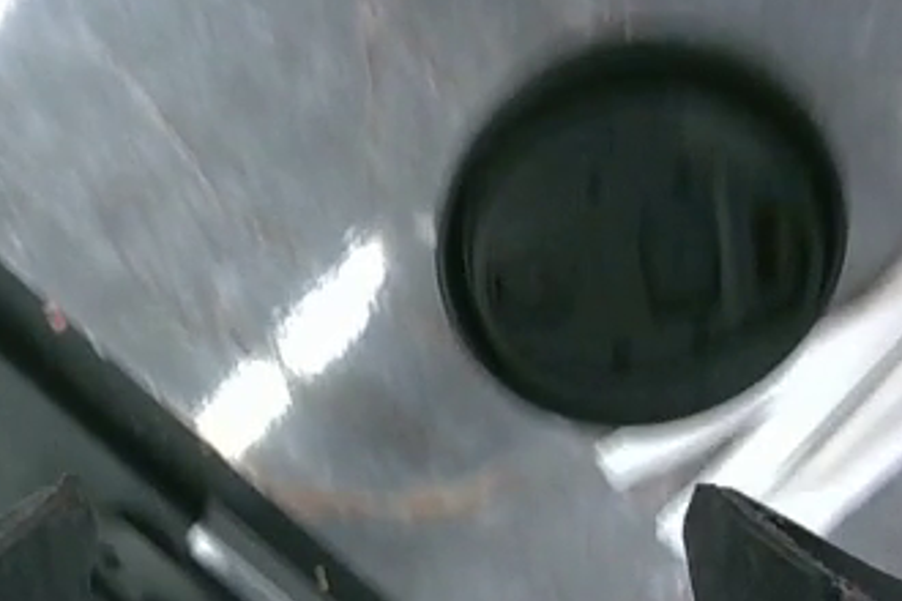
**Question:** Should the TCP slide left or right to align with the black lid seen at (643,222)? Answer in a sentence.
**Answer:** To bring the tool in line with the black lid seen at (643,222), nudge it right.

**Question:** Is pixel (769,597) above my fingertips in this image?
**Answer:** No.

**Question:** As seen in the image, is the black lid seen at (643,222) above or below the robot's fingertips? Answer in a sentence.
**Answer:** In the image, the black lid seen at (643,222) is above the robot's fingertips.

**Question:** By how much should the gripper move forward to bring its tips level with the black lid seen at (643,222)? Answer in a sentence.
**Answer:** For the fingertips to be even with the black lid seen at (643,222), the arm must advance 3.3 inches.

